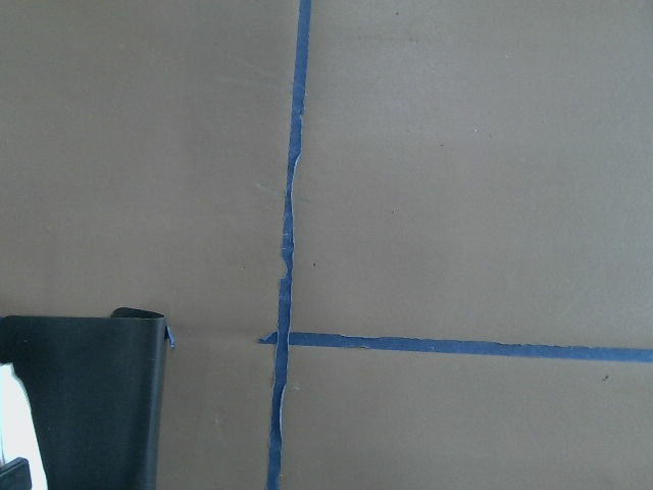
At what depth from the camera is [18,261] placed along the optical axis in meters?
0.376

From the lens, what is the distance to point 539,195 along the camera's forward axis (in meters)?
0.368

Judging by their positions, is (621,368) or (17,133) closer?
(621,368)

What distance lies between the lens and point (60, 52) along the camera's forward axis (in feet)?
1.289

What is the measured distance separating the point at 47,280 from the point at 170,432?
0.155 m

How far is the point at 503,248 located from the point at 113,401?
0.316 meters

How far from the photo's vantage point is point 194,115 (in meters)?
0.383

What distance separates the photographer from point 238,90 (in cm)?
38.4

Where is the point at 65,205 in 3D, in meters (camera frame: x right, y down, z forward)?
(-0.211, -0.030, 0.380)

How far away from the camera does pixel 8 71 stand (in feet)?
1.288

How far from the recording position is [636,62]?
376 millimetres

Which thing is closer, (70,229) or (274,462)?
(274,462)

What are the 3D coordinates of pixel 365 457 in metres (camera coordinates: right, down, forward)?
(0.028, 0.160, 0.353)

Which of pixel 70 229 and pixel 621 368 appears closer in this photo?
pixel 621 368

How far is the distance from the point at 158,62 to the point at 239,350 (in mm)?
244

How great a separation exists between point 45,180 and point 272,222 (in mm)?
189

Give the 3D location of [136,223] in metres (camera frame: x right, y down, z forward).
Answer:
(-0.153, -0.016, 0.376)

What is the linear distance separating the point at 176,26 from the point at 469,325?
33.9 cm

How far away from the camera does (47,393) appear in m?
0.359

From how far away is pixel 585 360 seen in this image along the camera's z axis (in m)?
0.355

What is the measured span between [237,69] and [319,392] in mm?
266
